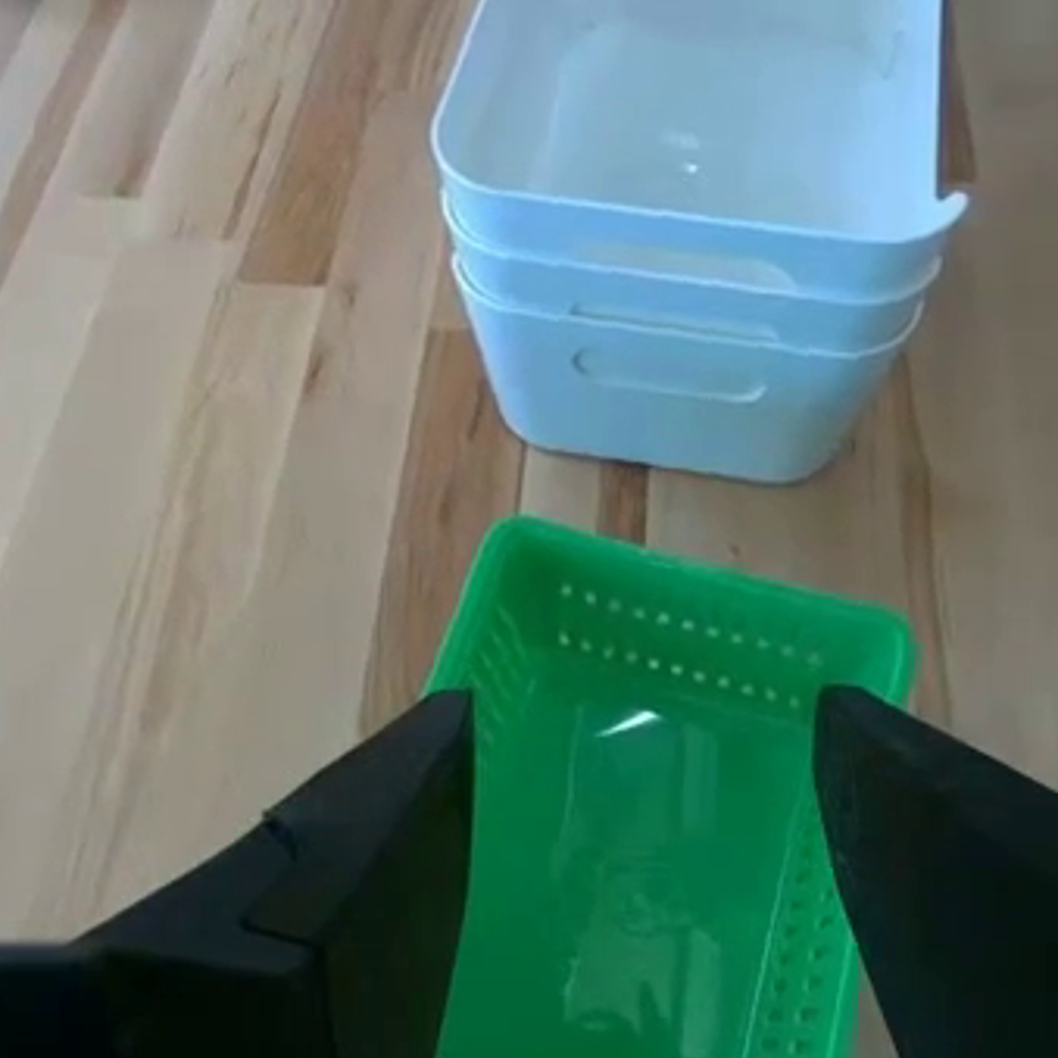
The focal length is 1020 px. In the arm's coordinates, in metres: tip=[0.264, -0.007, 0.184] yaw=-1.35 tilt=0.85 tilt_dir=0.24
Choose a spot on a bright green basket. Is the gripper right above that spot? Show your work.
Bright green basket: pixel (660, 822)
Where the gripper would land: (625, 973)
Gap right in the picture ≈ 0.011 m
Gap up in the picture ≈ 0.042 m
Picture right, in the arm's axes = (cos(yaw), sin(yaw)) = (cos(-1.35), sin(-1.35)) = (0.219, -0.976)
Picture up, in the arm's axes = (-sin(yaw), cos(yaw)) = (0.976, 0.219)
Move = gap right × picture right + gap up × picture up = 0.011 × (0.219, -0.976) + 0.042 × (0.976, 0.219) = (0.043, -0.002) m
Goal = tip + move = (0.264, -0.007) + (0.043, -0.002) = (0.307, -0.009) m
Length of the move = √(0.043² + (-0.002)²) = 0.043 m
Lined up (within 0.02 m)? 0.043 ≥ 0.02, so no
